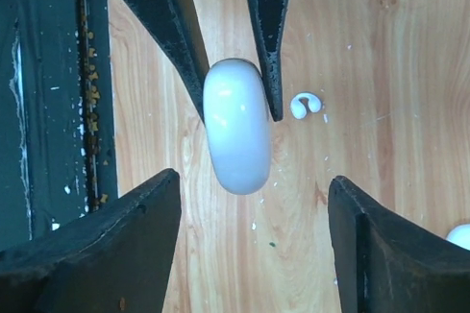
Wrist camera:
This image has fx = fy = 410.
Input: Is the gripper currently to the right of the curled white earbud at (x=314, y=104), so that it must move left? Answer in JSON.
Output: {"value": false}
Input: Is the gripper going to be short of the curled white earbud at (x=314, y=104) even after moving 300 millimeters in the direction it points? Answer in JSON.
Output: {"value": false}
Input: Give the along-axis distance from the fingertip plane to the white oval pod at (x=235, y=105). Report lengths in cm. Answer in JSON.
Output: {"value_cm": 1.9}
